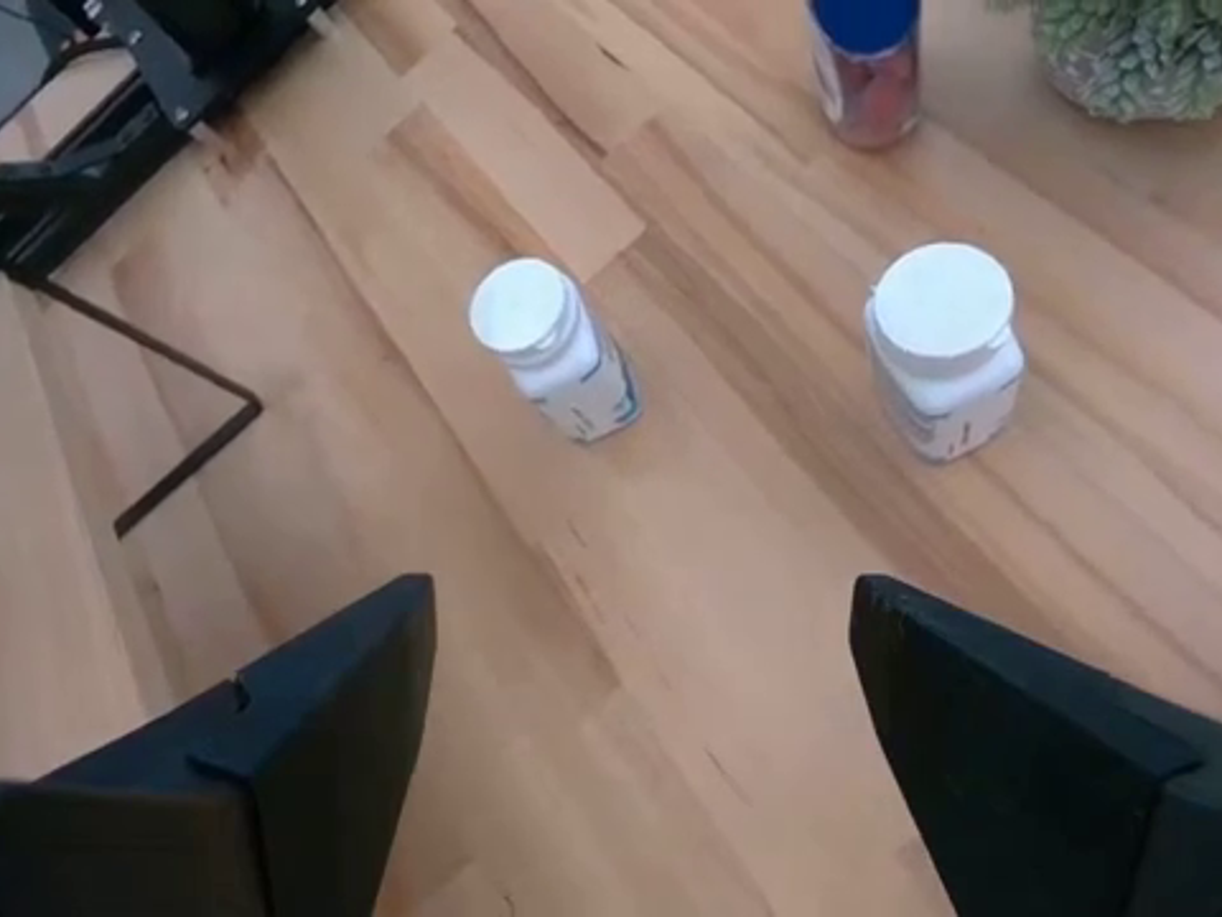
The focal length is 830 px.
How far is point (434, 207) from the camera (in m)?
0.453
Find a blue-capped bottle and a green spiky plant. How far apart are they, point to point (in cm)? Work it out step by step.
Blue-capped bottle: pixel (866, 42), depth ≈ 30.4 cm
Green spiky plant: pixel (1149, 59), depth ≈ 25.6 cm
Offset in the image plane ≈ 7.8 cm
Depth offset = 30.4 - 25.6 = 4.8 cm
Total distance = √(offset in the image plane² + depth offset²) = √(7.8² + 4.8²) = 9.2 cm
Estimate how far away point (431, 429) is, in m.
0.408
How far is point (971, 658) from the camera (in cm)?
7.9
